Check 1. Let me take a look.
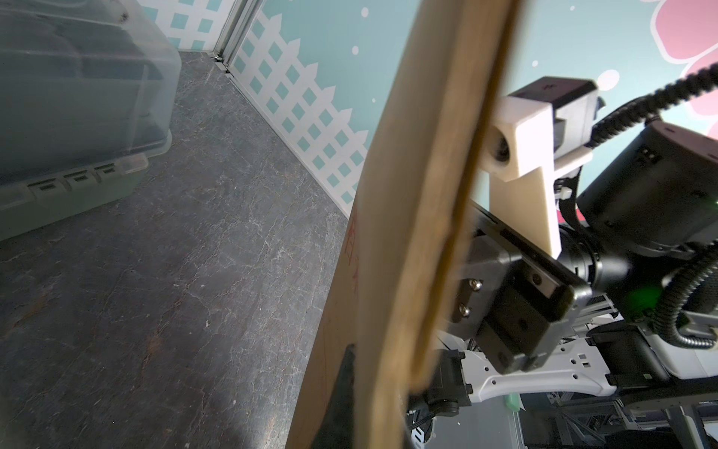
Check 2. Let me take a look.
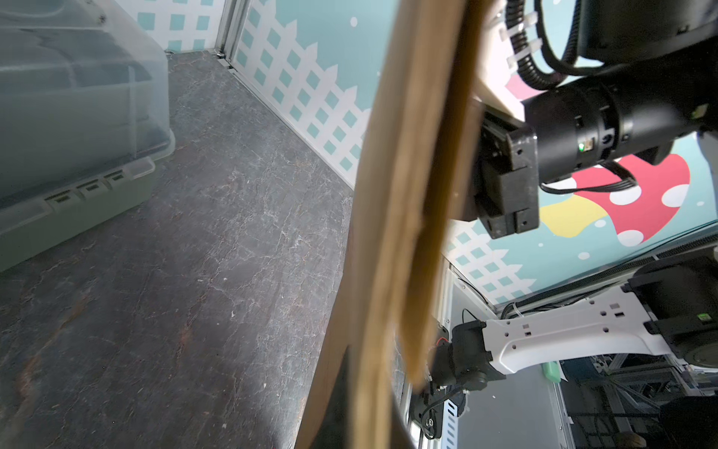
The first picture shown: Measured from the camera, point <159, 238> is 13.0 in away.
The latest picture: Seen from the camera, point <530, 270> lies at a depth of 26.4 in.
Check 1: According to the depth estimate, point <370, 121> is 23.8 in from the camera.
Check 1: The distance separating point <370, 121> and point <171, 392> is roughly 22.2 in.
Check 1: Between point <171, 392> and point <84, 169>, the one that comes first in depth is point <84, 169>.
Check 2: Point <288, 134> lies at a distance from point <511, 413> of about 31.6 in.
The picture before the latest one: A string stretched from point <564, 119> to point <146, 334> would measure 15.9 in.
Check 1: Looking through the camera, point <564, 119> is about 4.4 in away.
